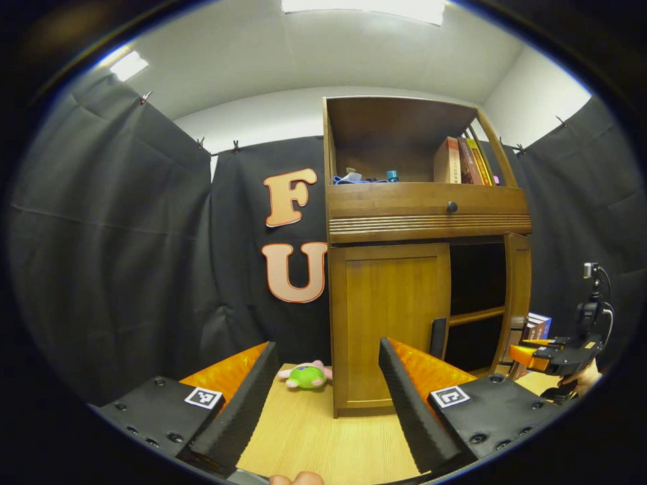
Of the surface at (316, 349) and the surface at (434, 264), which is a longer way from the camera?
the surface at (316, 349)
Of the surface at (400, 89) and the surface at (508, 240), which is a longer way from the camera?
the surface at (400, 89)
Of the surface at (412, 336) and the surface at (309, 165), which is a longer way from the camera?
the surface at (309, 165)
